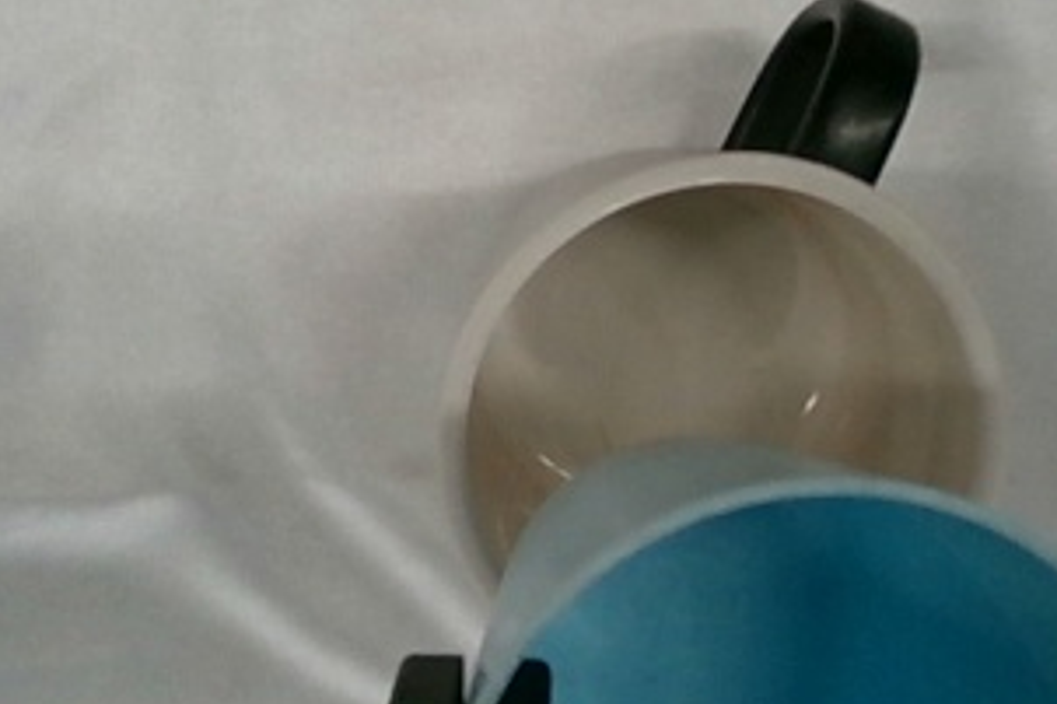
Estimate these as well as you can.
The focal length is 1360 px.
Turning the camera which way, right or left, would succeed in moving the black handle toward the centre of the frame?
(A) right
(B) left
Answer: (A) right
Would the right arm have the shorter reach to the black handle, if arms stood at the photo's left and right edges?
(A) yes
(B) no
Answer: (A) yes
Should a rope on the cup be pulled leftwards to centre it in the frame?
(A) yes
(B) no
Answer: (A) yes
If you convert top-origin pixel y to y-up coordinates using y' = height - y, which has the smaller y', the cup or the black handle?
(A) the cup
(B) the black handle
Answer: (A) the cup
